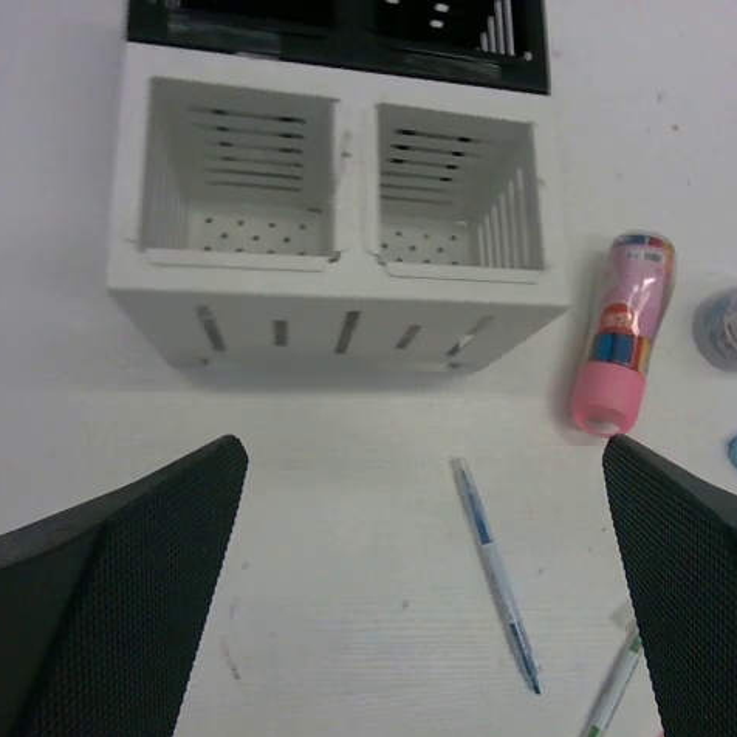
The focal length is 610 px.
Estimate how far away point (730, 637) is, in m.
0.09
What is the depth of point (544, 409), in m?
0.39
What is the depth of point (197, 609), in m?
0.12
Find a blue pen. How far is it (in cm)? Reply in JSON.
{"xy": [510, 615], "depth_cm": 35.7}
